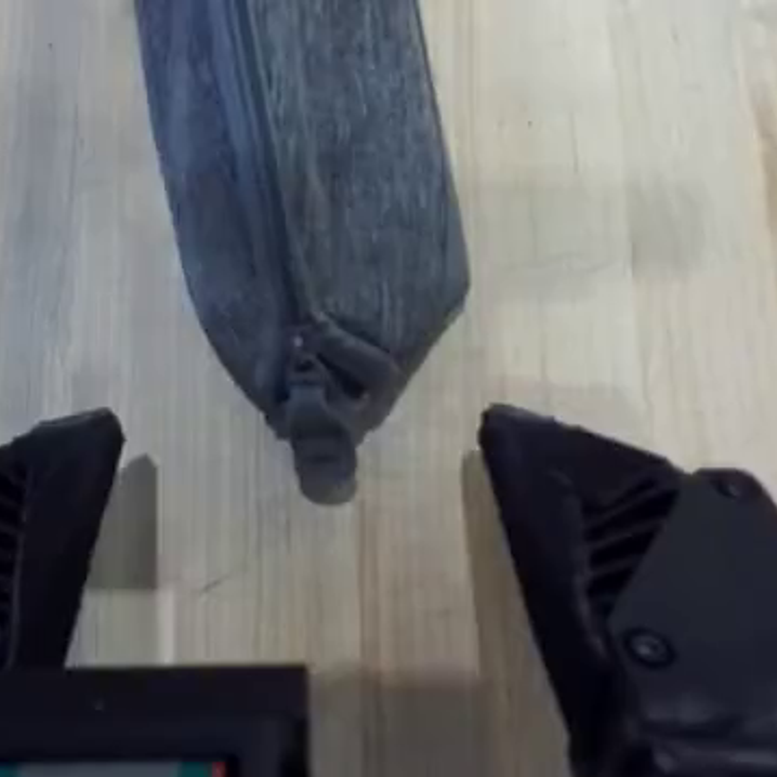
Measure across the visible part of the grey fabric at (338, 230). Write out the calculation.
Real span ≈ 7.9 cm
Edge pixels: (183, 262), (456, 206)
Span in pixels = √((456 − 183)² + (262 − 206)²) = 279 px
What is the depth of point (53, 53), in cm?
27.8
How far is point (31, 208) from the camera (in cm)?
26.6
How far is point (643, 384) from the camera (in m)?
0.248
